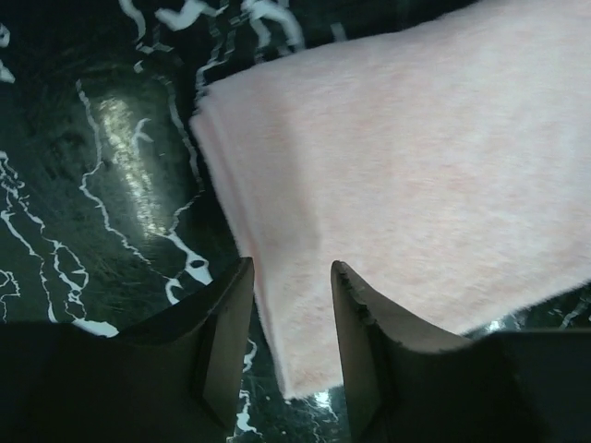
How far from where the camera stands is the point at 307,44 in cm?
14.7

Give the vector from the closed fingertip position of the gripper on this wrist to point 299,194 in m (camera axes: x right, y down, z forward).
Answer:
(0.003, -0.033, 0.014)

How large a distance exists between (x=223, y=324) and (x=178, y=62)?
10.4 cm

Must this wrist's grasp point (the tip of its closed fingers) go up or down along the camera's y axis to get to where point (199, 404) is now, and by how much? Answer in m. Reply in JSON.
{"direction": "down", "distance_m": 0.018}

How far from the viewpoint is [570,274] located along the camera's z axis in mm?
225

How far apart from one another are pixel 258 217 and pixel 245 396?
12.6 centimetres

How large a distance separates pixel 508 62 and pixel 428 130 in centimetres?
4.9

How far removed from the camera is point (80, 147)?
14.3 centimetres

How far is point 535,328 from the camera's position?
26.6 cm

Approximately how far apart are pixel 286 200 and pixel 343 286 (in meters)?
0.058

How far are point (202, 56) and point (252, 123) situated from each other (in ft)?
0.103

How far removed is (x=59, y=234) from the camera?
15.5 cm

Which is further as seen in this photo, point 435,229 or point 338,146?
point 435,229

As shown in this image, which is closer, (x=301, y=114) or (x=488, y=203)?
(x=301, y=114)

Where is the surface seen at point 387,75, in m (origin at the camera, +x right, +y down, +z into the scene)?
(0.039, -0.064, 0.154)

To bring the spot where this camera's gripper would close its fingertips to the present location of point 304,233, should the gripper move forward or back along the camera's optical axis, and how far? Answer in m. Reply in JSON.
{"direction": "forward", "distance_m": 0.022}

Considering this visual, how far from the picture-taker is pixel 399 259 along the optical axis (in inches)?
7.53

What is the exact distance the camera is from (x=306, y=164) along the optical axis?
6.24 inches

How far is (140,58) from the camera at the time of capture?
135 millimetres

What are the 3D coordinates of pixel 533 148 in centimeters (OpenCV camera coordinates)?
(12.3, -4.0, 18.5)

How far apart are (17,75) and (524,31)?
0.210 metres

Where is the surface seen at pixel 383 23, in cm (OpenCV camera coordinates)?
(3.7, -8.5, 15.1)

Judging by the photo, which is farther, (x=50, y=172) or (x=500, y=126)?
(x=500, y=126)

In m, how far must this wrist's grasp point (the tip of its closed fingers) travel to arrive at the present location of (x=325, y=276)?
0.039

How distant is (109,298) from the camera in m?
0.173
